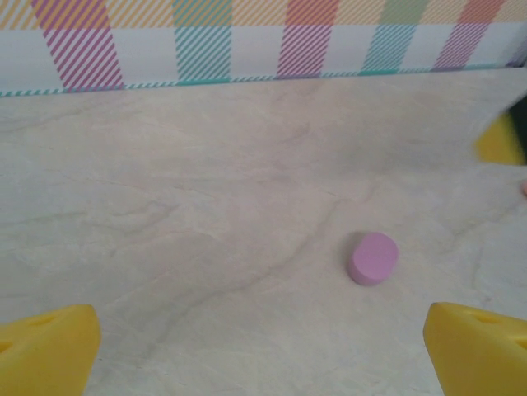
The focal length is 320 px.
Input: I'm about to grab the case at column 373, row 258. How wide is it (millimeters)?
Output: 43 mm
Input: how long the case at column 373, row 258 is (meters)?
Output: 0.061 m
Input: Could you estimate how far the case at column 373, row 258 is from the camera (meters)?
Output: 0.328 m
